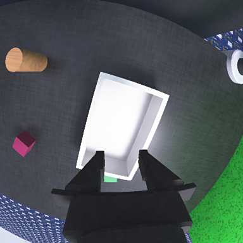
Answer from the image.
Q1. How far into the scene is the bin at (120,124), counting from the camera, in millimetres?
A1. 262 millimeters

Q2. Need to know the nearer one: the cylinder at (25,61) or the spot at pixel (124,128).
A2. the cylinder at (25,61)

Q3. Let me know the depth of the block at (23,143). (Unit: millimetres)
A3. 225 millimeters

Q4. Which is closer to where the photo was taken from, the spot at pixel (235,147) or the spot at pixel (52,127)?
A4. the spot at pixel (52,127)

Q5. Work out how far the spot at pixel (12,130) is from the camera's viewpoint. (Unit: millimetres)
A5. 251 millimeters

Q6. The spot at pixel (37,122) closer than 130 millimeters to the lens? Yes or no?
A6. no

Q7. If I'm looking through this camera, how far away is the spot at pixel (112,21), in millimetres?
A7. 198 millimeters

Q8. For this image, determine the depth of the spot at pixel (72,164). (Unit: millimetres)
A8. 292 millimeters

